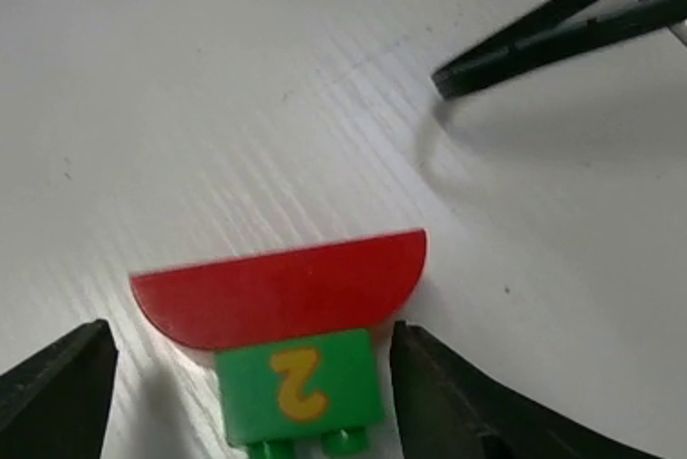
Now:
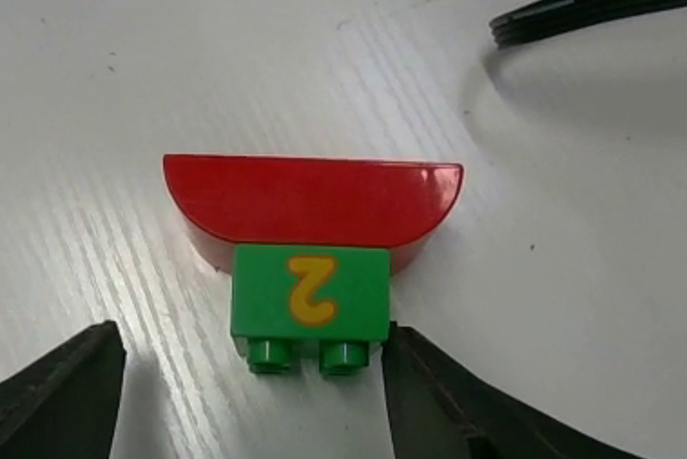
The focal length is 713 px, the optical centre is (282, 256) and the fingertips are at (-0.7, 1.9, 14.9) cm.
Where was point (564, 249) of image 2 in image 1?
[540, 285]
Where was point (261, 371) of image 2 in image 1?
out of view
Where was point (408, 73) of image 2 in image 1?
[360, 135]
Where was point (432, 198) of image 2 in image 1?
[400, 269]
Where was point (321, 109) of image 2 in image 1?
[279, 185]
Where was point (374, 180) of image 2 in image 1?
[340, 261]
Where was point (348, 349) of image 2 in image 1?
[347, 434]
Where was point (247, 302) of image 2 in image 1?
[237, 409]
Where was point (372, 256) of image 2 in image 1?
[352, 338]
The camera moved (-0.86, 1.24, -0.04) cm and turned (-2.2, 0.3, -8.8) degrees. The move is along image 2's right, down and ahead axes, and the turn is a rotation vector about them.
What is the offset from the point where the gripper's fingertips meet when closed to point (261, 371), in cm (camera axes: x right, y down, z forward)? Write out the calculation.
Same point in image 1: out of view, so can't triangulate
Depth: about 16.0 cm
Right of the camera = (x - centre x) * depth / focal length = (261 - 282) * 16.0 / 713 = -0.5 cm
Down from the camera = (y - centre y) * depth / focal length = (371 - 256) * 16.0 / 713 = 2.6 cm
Offset = (right, down, depth) - fingertips = (-0.5, 2.6, 16.0) - (-0.7, 1.9, 14.9) = (0.2, 0.7, 1.1) cm
Between the fingers? maybe
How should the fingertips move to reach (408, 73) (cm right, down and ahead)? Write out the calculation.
Same point in image 1: (360, 135)
Lens distortion: small
With the camera's turn undone = (360, 135) rotated by (2.2, -0.3, 8.8) degrees = (377, 120)
Parallax in y = 120 - 73 = 47 px
Pixels from centre = 120 - 256 = -136 px
Depth = (focal length * move down - pixels from centre * move ahead) / parallax = (713 * 1.24 - (-136) * (-0.04)) / 47 = (884.12 - 5.44) / 47 = 878.68 / 47 = 18.7 cm
Right of the camera = (x - centre x) * depth / focal length = (408 - 282) * 18.7 / 713 = 3.3 cm
Down from the camera = (y - centre y) * depth / focal length = (73 - 256) * 18.7 / 713 = -4.8 cm
Offset = (right, down, depth) - fingertips = (3.3, -4.8, 18.7) - (-0.7, 1.9, 14.9) = (4.0, -6.7, 3.8) cm
Between the fingers? no
